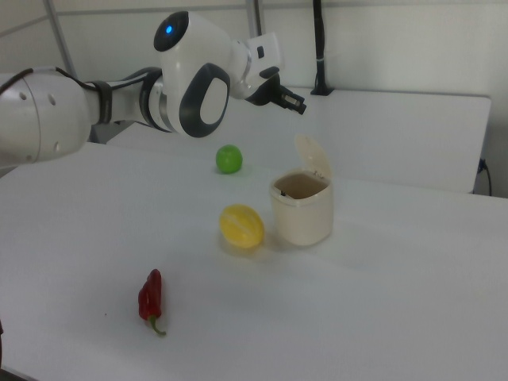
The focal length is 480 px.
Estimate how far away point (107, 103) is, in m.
0.735
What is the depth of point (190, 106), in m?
0.712
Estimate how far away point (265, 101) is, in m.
0.861
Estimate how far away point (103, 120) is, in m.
0.739
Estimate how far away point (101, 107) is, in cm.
72.8
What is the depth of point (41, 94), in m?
0.549
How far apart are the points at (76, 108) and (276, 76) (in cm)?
38.8
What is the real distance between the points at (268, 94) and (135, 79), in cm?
22.9
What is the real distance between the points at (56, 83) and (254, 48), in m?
0.339
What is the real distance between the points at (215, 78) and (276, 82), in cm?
16.4
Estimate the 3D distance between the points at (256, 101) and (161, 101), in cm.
19.3
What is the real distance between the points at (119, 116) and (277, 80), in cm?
28.1
